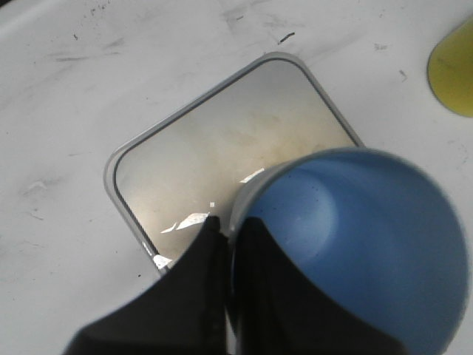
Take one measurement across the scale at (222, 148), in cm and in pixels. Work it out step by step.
Real size ≈ 14.1 cm
Edges: (125, 220), (325, 92)
Apparent size = √((325 - 125)² + (220 - 92)²) = 237 px
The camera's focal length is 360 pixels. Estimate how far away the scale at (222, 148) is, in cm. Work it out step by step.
Distance from the camera = focal length × real size / apparent size = 360 × 14.1 / 237 = 21.4 cm
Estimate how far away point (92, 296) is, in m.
0.240
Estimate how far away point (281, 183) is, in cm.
18.1
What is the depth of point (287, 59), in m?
0.220
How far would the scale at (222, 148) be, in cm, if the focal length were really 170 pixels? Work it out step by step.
Distance from the camera = focal length × real size / apparent size = 170 × 14.1 / 237 = 10.1 cm
